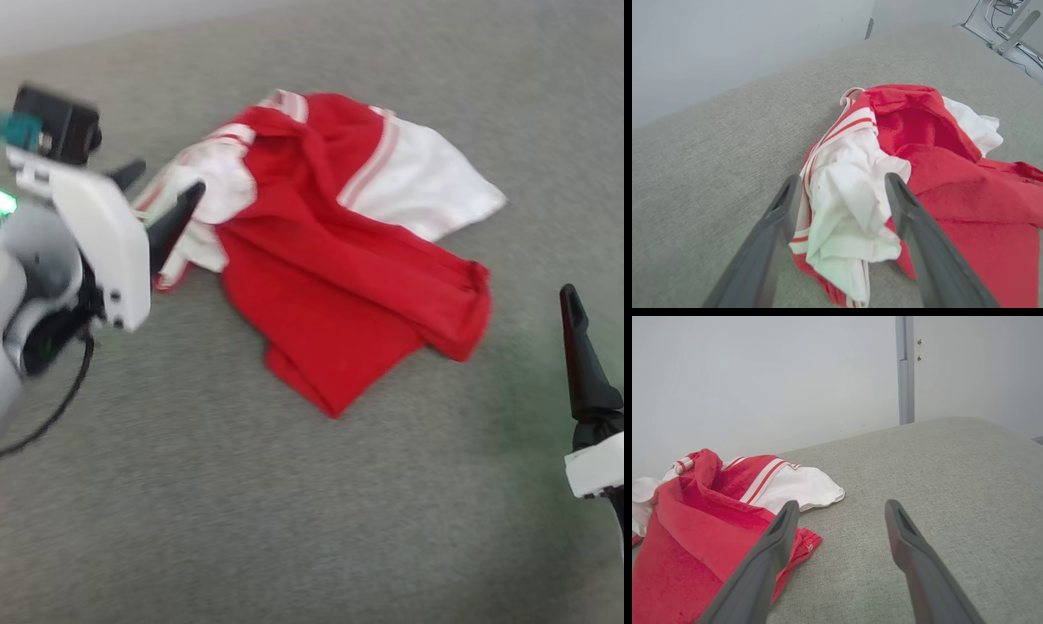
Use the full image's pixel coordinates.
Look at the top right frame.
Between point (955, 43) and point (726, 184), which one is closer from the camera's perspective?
point (726, 184)

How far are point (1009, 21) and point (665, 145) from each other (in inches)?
49.83

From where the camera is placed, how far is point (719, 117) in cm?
24.5

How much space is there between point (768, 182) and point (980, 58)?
0.421 meters

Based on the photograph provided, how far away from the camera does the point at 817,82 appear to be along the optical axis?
28.9 cm

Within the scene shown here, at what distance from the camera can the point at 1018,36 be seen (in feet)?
2.785

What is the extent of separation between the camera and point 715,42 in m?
0.307

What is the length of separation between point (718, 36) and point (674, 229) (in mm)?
267

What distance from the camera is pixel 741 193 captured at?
0.200 m

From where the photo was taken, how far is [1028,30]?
0.817 metres

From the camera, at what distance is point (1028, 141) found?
0.874 feet

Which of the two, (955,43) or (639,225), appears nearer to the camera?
(639,225)

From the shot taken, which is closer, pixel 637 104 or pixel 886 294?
pixel 886 294

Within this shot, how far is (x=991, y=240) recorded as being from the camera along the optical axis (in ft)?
0.597

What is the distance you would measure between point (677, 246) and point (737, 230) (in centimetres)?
4.6

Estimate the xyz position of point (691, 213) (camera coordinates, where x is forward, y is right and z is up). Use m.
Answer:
(0.187, -0.127, -0.052)

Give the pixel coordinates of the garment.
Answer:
(935, 179)

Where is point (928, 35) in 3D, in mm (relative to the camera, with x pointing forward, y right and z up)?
(398, 176, 232)
